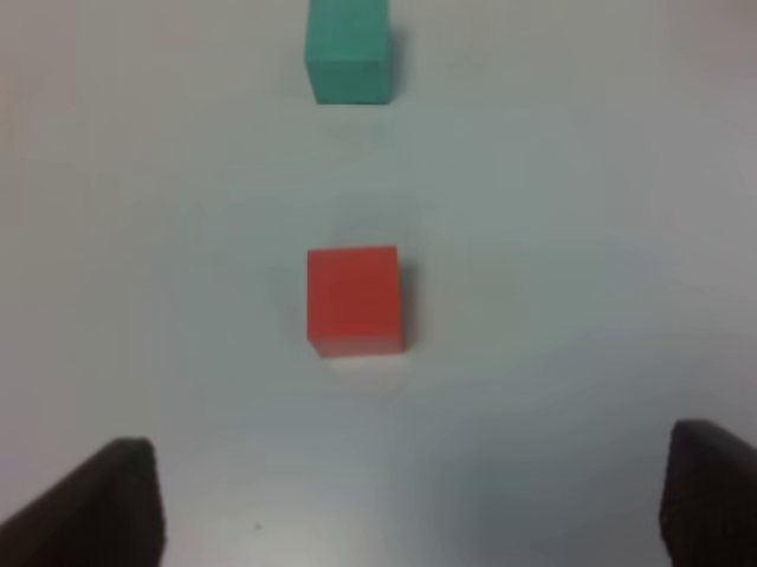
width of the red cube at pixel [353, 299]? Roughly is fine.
roughly 0.04 m

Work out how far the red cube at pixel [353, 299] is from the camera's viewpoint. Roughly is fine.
roughly 0.30 m

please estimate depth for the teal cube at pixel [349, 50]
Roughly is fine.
roughly 0.36 m

